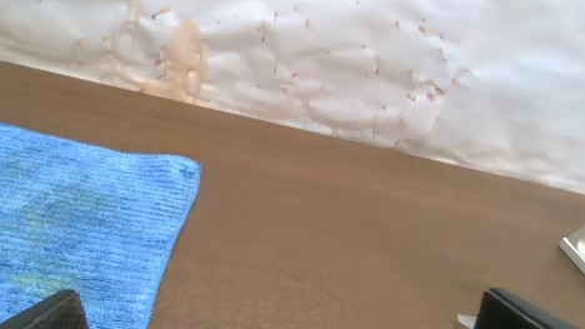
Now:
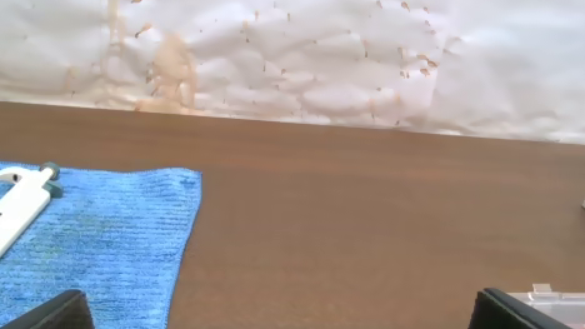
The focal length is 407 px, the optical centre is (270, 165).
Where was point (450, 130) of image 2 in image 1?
[446, 158]
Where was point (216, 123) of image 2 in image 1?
[220, 116]
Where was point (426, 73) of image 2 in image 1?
[432, 99]
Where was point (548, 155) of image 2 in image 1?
[535, 196]
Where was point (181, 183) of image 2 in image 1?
[181, 171]
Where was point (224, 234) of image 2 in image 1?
[217, 228]
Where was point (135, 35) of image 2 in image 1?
[152, 17]
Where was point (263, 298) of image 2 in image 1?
[249, 297]
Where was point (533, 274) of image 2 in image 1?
hidden
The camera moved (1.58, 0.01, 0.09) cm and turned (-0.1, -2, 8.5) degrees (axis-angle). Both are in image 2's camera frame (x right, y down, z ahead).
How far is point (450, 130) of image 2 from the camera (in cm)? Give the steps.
Same point in image 1: (446, 158)
Lens distortion: small
Corrected for the turn = (446, 158) rotated by (0.1, 2, -8.5) degrees = (460, 130)
Parallax in x = 460 - 450 = 10 px
Pixels from centre = 460 - 270 = 190 px
Depth = (focal length · move right - pixels from centre · move ahead) / parallax = (407 · 1.58 - 190 · 0.09) / 10 = (643.06 - 17.1) / 10 = 625.96 / 10 = 62.6 cm
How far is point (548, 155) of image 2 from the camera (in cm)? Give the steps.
Same point in image 1: (535, 196)
Lens distortion: small
Corrected for the turn = (535, 196) rotated by (0.1, 2, -8.5) degrees = (557, 155)
Parallax in x = 557 - 548 = 9 px, too small to triangulate
Estimated depth ≈ 59.7 cm
